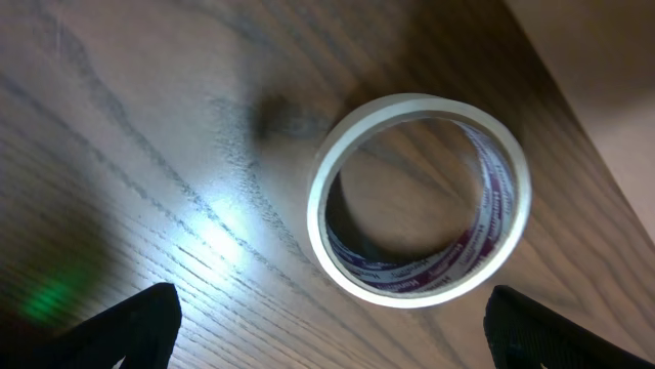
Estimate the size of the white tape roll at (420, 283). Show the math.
Physical size: about 8.9 cm
Opposite edges: (310, 184), (526, 220)
Apparent size = sqrt((526 - 310)^2 + (220 - 184)^2) = 219 px
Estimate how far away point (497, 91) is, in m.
0.141
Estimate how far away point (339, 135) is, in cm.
12.3
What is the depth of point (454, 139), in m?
0.147
